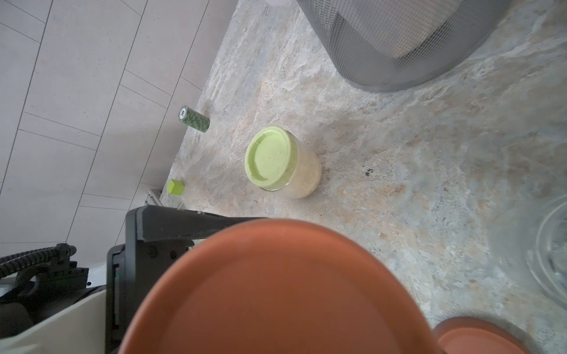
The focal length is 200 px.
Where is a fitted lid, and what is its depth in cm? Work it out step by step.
Location: (270, 159)
Edges: (257, 185), (285, 130)
Size in the image = sqrt((285 - 257)**2 + (185 - 130)**2) = 62 px
Real size ~ 7.8 cm
Distance = focal length * real size / size in the image = 200 * 7.8 / 62 = 25.2 cm
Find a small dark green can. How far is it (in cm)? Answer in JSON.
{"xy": [190, 117], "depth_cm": 50.3}
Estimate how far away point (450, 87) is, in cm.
25.5
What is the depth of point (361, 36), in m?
0.231
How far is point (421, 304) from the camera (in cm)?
23.9
